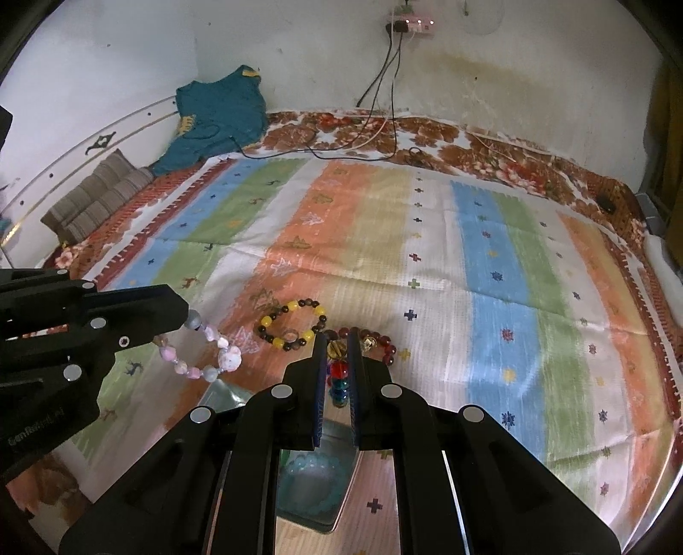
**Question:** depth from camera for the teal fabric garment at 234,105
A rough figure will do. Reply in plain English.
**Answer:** The camera is separated from the teal fabric garment at 234,105 by 0.82 m.

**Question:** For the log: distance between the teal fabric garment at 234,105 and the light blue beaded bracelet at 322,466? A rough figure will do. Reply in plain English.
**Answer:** Taking depth into account, the teal fabric garment at 234,105 and the light blue beaded bracelet at 322,466 are 1.15 m apart.

